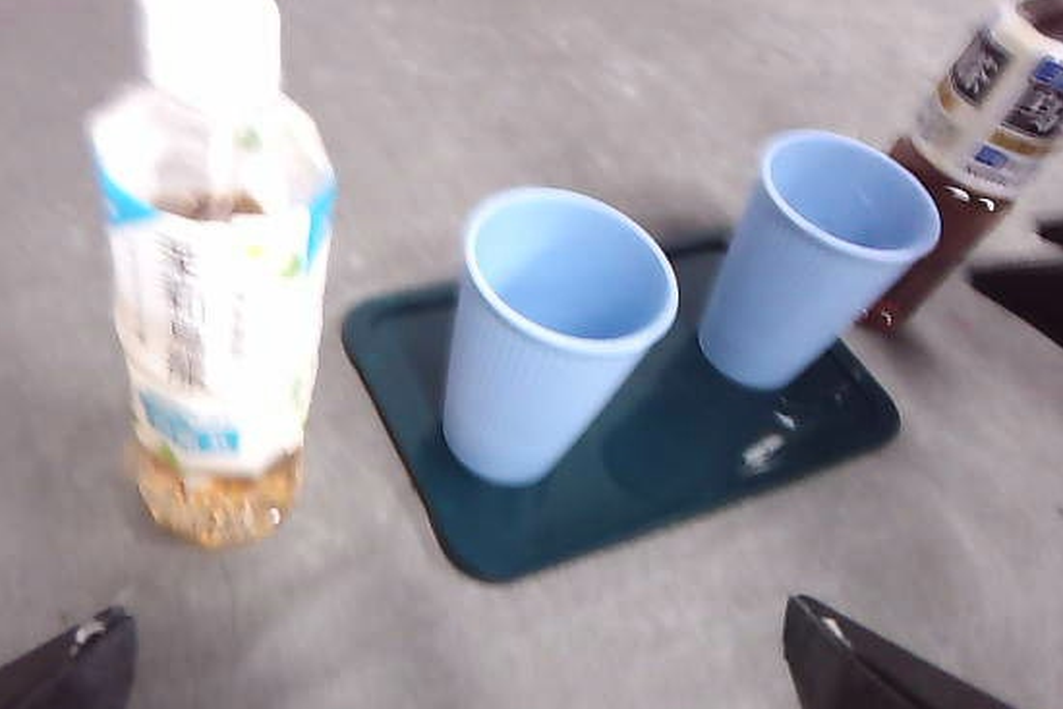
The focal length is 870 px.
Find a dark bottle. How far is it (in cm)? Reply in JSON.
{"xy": [971, 136], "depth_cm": 41.3}
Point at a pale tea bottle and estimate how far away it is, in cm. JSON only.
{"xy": [213, 281], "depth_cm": 23.4}
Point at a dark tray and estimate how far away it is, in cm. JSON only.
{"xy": [661, 485], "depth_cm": 41.5}
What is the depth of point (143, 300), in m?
0.247
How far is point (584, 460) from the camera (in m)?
0.414
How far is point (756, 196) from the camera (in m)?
0.402
